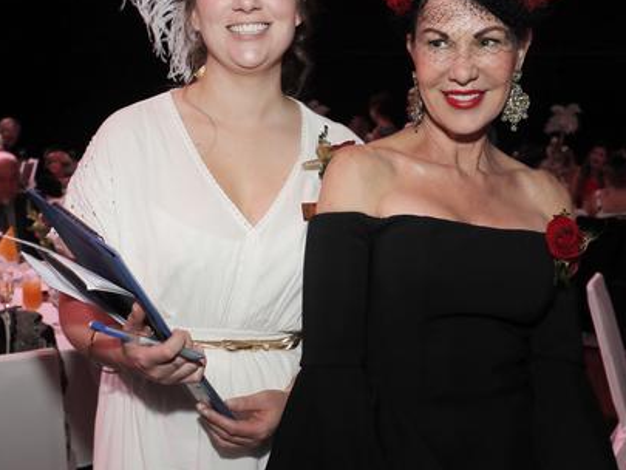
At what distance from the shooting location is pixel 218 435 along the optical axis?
157 centimetres

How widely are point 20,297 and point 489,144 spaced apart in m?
2.98

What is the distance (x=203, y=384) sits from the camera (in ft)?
4.83

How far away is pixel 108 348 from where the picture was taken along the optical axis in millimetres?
1597

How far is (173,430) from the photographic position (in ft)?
5.42

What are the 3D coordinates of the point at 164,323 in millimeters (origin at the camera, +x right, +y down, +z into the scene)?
(-211, 126, 1390)

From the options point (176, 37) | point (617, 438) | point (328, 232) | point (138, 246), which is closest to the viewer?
point (328, 232)

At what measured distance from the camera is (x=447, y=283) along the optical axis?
139cm

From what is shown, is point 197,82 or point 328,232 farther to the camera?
point 197,82

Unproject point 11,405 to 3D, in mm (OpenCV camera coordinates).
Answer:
(-713, 404, 2302)

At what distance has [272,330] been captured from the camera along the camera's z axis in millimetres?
1668

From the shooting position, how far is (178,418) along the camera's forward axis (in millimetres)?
1653

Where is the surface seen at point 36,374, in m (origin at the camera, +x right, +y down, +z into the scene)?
(-0.65, 0.33, 2.29)

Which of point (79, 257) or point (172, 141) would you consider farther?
point (172, 141)

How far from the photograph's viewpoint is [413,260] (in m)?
1.37

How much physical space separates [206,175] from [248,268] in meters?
0.17

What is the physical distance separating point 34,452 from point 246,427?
1.01m

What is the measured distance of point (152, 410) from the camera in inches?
65.6

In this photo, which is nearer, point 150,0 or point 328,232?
point 328,232

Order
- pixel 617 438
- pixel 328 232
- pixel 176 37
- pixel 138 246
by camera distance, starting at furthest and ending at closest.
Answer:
pixel 617 438 → pixel 176 37 → pixel 138 246 → pixel 328 232

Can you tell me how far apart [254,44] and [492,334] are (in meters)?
0.63

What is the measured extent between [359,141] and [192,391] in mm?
540

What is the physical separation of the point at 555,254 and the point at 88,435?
2295mm
